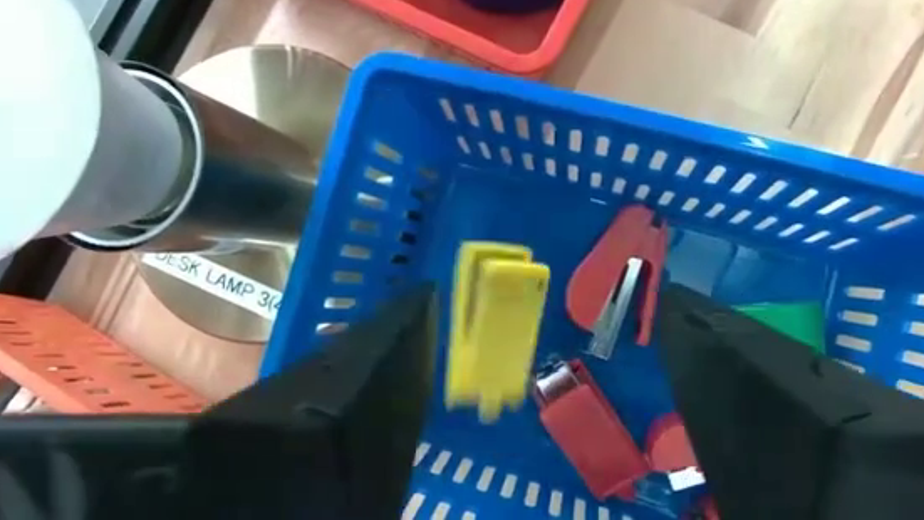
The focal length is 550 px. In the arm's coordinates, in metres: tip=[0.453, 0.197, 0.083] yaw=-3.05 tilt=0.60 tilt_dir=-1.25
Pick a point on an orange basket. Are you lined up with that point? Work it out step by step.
Orange basket: at (24, 338)
Going straight down, the gripper lands at: (564, 329)
Offset right in the picture ≈ -0.152 m
Offset up in the picture ≈ -0.003 m
Picture right, in the arm's axes = (cos(yaw), sin(yaw)) = (cos(-3.05), sin(-3.05)) = (-0.996, -0.091)
Picture up, in the arm's axes = (-sin(yaw), cos(yaw)) = (0.091, -0.996)
Move = offset right × picture right + offset up × picture up = -0.152 × (-0.996, -0.091) + (-0.003) × (0.091, -0.996) = (0.151, 0.017) m
Target = tip + move = (0.453, 0.197) + (0.151, 0.017) = (0.604, 0.214) m
Distance to move = √(0.151² + 0.017²) = 0.152 m
Lined up (within 0.02 m)? 0.152 ≥ 0.02, so no
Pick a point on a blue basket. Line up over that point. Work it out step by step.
Blue basket: at (475, 156)
Going straight down, the gripper lands at: (564, 329)
Offset right in the picture ≈ -0.025 m
Offset up in the picture ≈ 0.052 m
Picture right, in the arm's axes = (cos(yaw), sin(yaw)) = (cos(-3.05), sin(-3.05)) = (-0.996, -0.091)
Picture up, in the arm's axes = (-sin(yaw), cos(yaw)) = (0.091, -0.996)
Move = offset right × picture right + offset up × picture up = -0.025 × (-0.996, -0.091) + 0.052 × (0.091, -0.996) = (0.030, -0.050) m
Target = tip + move = (0.453, 0.197) + (0.030, -0.050) = (0.483, 0.147) m
Distance to move = √(0.030² + (-0.050)²) = 0.058 m
Already lined up (within 0.02 m)? 0.058 ≥ 0.02, so no
